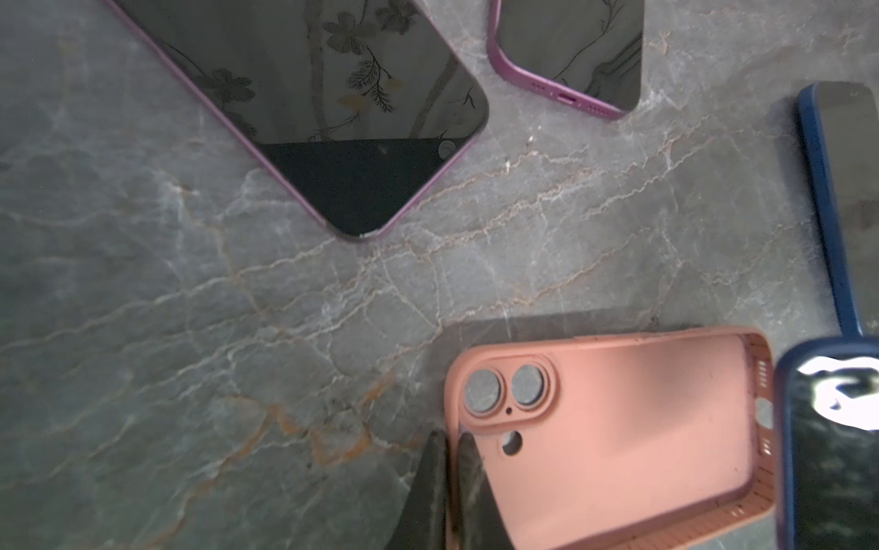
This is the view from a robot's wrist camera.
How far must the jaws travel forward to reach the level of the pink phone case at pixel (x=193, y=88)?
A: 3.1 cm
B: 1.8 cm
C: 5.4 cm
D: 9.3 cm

A: 3.1 cm

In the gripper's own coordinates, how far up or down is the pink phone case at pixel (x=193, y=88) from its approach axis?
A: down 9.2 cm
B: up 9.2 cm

B: up 9.2 cm

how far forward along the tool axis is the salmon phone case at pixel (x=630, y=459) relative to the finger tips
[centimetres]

1.5 cm

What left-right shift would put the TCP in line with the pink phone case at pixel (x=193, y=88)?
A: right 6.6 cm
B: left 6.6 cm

B: left 6.6 cm

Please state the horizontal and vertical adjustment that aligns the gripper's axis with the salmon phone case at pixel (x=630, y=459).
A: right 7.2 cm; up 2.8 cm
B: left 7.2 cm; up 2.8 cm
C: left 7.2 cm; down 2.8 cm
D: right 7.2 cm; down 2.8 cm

D: right 7.2 cm; down 2.8 cm

